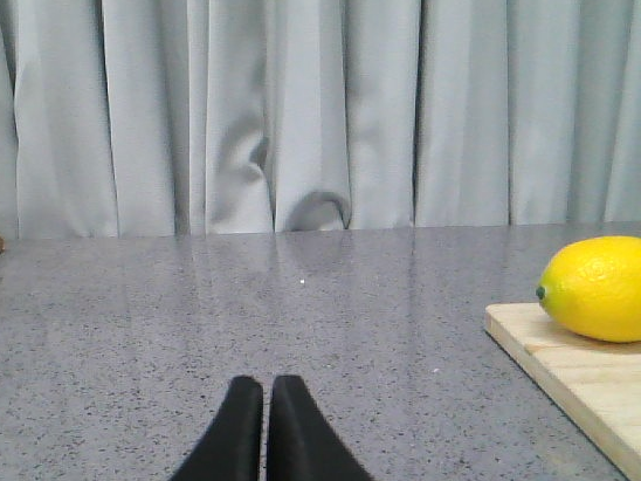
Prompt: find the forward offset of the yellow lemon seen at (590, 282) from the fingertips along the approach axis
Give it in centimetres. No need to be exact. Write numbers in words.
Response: twenty-one centimetres

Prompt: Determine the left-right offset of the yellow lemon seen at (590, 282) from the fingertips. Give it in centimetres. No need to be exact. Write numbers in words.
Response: right by nineteen centimetres

